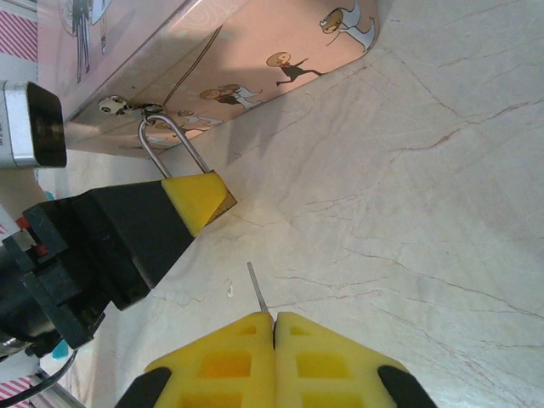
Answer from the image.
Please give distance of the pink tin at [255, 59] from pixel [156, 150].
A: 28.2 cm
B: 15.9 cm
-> B
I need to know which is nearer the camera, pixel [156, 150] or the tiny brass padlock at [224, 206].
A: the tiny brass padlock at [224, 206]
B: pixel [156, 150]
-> A
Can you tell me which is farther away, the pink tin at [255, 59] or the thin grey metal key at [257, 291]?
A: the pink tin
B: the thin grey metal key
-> B
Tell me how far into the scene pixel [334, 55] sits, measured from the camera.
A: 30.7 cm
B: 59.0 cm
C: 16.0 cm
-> C
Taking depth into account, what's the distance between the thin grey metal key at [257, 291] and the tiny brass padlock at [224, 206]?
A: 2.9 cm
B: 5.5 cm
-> B
